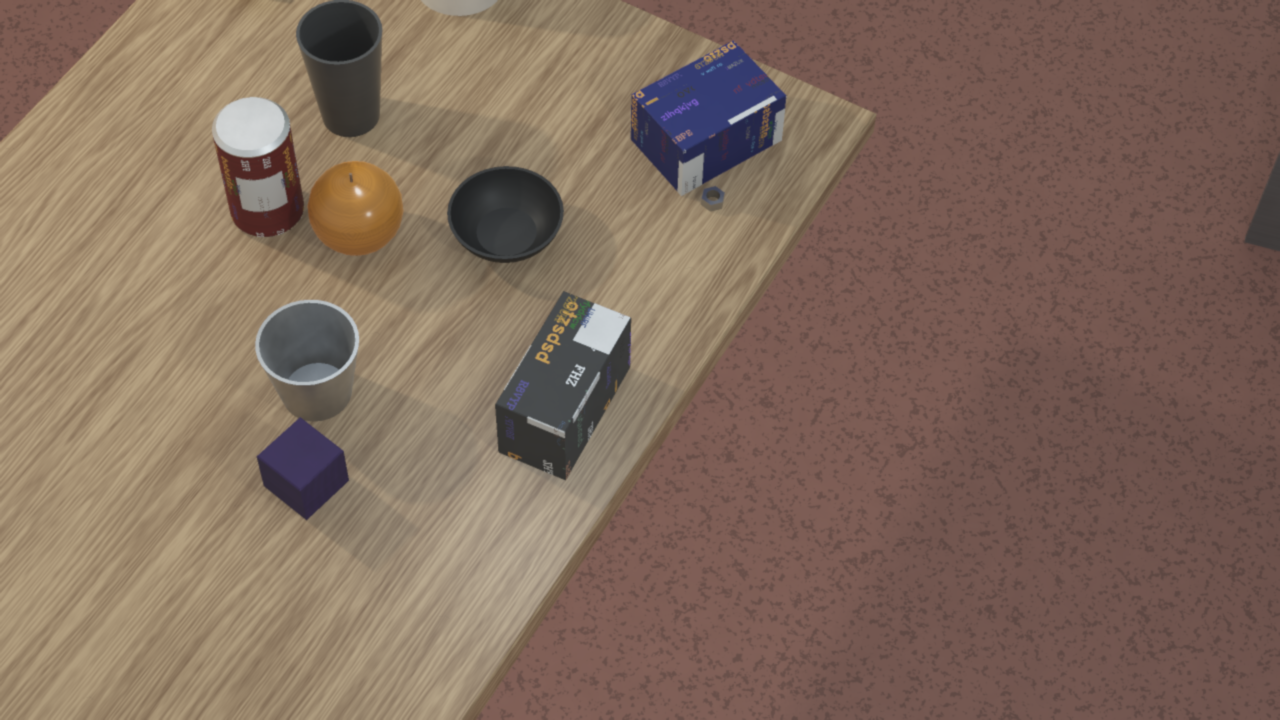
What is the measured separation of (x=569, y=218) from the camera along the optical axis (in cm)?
200.4

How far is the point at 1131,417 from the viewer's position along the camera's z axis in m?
2.995

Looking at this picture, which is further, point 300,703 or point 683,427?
point 683,427

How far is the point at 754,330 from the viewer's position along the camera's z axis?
3.063 metres

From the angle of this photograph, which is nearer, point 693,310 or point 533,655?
point 693,310

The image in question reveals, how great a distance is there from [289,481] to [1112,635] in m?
1.370

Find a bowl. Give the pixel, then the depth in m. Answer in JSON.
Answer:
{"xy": [505, 214], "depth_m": 2.000}

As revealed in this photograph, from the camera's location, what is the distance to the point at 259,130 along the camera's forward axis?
1898mm

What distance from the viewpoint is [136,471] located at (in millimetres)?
1851

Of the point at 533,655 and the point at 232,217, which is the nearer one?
the point at 232,217

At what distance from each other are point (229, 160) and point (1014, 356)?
1444 mm

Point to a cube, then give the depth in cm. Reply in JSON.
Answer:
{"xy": [303, 468], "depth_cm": 179.8}

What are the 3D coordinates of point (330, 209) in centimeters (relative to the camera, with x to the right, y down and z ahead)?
(-26.7, -13.0, 192.1)

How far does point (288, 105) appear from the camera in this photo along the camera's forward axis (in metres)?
2.072

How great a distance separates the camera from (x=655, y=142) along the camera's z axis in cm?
200.9

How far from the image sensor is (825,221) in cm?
316.9

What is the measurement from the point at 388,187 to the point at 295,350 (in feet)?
0.547

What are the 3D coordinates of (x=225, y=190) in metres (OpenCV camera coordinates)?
(-0.364, -0.149, 1.957)

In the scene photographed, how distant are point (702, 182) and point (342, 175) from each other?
12.90 inches
